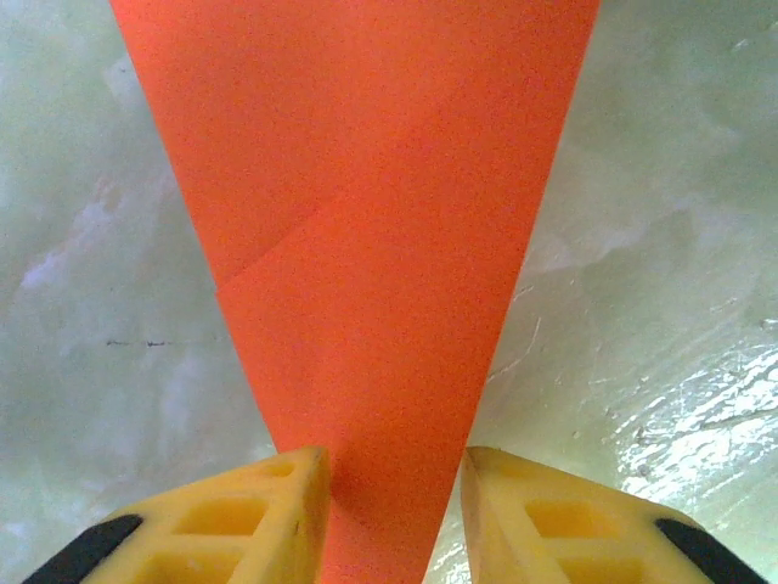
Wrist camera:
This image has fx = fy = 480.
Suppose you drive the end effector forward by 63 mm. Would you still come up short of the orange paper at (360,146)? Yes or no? No.
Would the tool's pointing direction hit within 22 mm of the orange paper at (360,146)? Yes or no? No.
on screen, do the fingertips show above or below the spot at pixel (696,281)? Below.
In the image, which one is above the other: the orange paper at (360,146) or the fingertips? The orange paper at (360,146).
